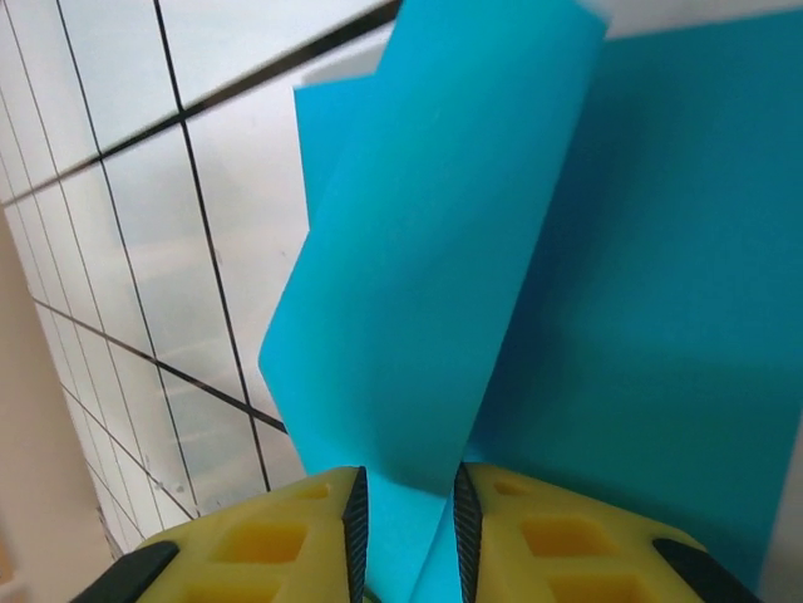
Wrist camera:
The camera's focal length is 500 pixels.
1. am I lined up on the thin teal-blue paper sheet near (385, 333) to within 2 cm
no
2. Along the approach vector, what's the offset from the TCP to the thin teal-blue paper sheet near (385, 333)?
7 mm
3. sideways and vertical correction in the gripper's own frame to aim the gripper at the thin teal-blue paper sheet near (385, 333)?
left 5 mm, then up 30 mm
